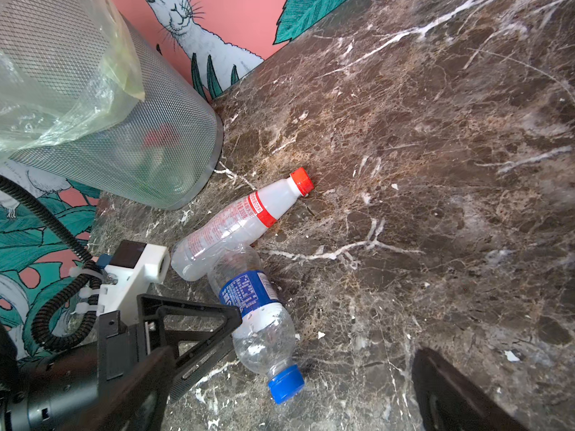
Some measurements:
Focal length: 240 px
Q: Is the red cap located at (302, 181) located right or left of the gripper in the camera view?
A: Right.
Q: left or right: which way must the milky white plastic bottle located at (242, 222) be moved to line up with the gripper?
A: Right.
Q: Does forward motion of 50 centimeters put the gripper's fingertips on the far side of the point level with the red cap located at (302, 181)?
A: Yes.
